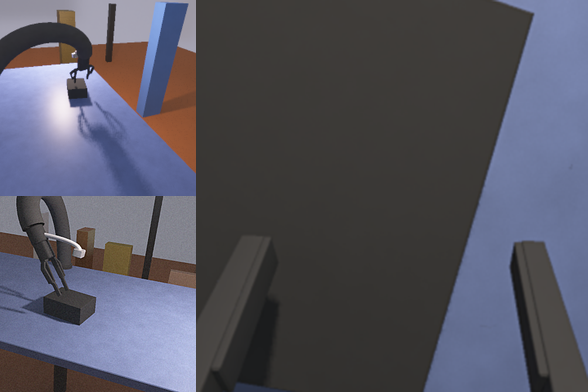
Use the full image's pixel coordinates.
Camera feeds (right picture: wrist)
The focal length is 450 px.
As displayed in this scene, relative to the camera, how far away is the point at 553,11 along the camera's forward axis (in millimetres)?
208

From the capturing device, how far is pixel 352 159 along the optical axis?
15.1 centimetres

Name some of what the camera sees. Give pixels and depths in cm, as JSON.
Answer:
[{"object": "box", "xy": [312, 157], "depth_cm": 15.0}]

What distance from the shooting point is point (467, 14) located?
14.4 centimetres

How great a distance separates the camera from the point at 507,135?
0.217m

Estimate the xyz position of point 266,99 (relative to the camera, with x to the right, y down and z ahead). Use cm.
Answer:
(-4.0, -3.1, 14.6)

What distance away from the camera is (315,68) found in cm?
14.5

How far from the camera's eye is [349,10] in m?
0.142

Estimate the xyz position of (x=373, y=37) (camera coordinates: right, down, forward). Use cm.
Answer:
(-0.6, -5.1, 14.4)

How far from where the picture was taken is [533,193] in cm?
22.3

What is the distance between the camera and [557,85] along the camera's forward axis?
214mm
